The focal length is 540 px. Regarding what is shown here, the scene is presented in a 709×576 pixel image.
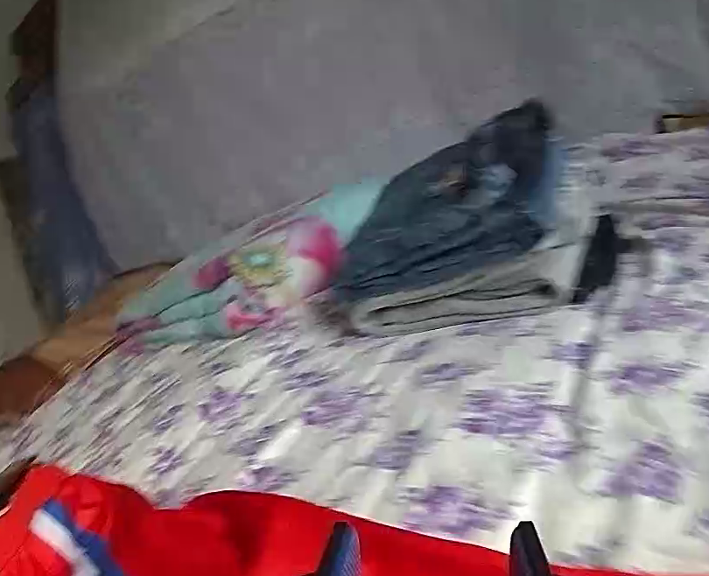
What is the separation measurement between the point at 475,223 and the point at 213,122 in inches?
34.06

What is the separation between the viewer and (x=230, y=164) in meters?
1.19

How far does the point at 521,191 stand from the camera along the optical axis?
464mm

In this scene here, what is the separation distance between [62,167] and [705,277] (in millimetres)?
1827

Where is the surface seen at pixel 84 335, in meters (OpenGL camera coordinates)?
(-0.550, -0.070, -0.997)

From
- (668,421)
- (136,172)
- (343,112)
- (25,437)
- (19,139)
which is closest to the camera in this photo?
(668,421)

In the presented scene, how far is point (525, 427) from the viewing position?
311mm

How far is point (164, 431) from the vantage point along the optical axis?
1.689 feet

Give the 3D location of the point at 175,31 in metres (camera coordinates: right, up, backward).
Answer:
(-0.428, 0.614, -1.115)

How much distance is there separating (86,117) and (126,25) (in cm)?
27.2

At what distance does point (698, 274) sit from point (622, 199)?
0.24 m

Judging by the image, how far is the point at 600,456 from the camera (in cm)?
25.9

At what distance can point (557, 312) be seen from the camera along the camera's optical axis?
0.46m

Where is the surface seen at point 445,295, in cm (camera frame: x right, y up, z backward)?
(8.9, -0.7, -52.9)

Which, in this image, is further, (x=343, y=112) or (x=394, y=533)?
(x=343, y=112)

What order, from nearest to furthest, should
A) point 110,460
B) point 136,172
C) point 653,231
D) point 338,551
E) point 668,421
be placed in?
point 338,551 → point 668,421 → point 110,460 → point 653,231 → point 136,172

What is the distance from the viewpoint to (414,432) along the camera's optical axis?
0.35 meters

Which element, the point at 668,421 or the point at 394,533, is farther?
the point at 668,421

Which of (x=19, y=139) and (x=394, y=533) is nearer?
(x=394, y=533)

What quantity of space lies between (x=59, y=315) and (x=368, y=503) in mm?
1891

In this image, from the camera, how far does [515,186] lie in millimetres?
464

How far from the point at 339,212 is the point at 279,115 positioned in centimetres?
34.1

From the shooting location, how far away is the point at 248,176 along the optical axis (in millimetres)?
1185
